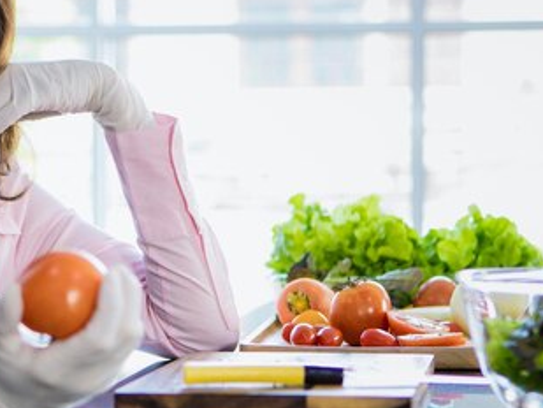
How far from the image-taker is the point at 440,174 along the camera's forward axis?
6.03 meters

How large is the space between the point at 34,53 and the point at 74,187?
0.55m

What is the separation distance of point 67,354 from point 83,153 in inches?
205

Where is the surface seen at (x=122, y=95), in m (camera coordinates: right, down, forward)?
(-0.19, -0.13, 1.95)

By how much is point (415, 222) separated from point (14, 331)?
16.5ft

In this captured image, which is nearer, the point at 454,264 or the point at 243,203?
the point at 454,264

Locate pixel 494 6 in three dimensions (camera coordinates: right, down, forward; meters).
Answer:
(0.84, -0.75, 6.00)

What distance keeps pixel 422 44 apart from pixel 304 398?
4.50 m

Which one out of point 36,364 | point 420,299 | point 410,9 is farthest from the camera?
point 410,9

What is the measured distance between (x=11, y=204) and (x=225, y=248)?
4.27 m

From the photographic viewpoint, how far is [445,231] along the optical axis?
280 centimetres

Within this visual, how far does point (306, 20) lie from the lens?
611cm

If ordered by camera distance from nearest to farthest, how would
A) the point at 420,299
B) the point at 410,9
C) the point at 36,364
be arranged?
the point at 36,364, the point at 420,299, the point at 410,9

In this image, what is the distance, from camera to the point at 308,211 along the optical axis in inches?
115

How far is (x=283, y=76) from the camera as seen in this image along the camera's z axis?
6135 millimetres

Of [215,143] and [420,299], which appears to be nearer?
[420,299]

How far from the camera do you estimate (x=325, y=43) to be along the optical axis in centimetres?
609

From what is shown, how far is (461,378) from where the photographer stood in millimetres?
1859

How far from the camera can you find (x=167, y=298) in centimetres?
201

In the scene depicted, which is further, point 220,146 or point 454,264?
point 220,146

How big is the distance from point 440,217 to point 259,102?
0.83 meters

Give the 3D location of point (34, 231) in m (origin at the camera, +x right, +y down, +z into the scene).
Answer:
(-0.30, 0.03, 1.97)

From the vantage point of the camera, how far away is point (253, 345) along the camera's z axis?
2.04 metres
